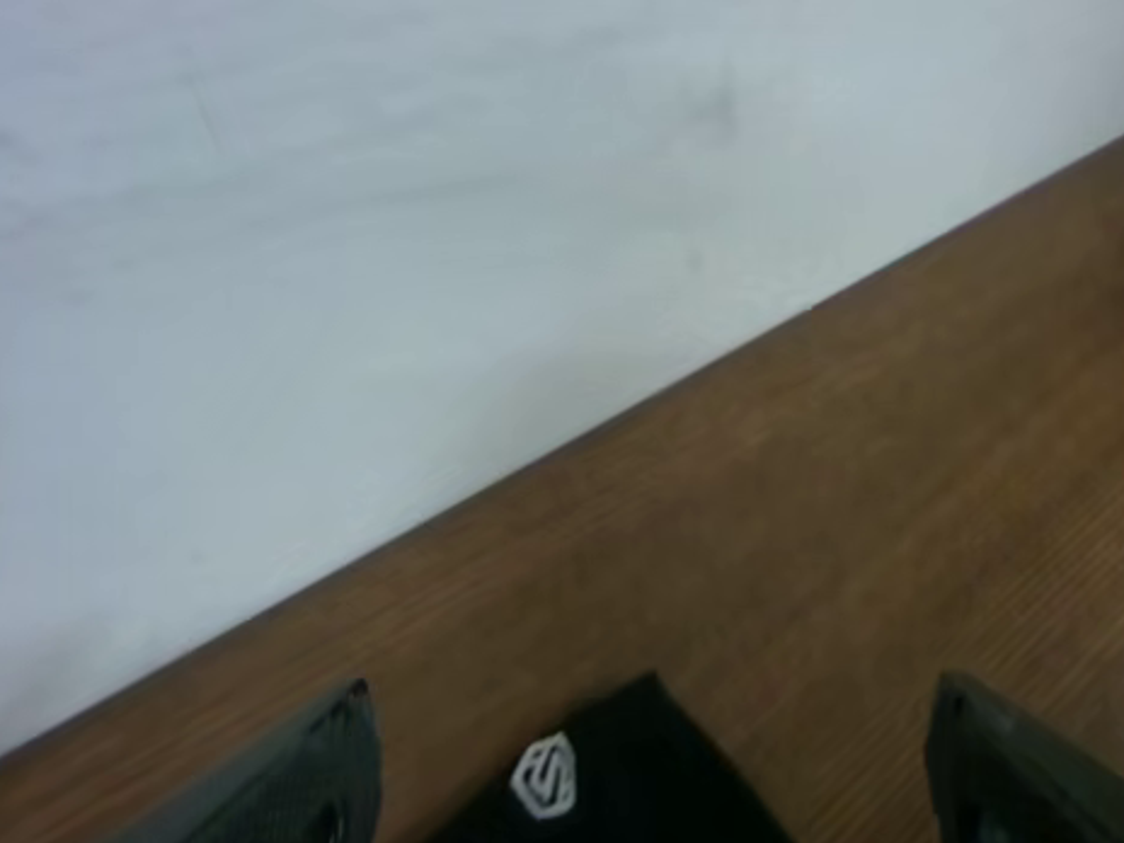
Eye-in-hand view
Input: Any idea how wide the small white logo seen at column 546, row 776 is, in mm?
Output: About 16 mm.
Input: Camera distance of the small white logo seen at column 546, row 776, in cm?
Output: It's roughly 18.9 cm from the lens.
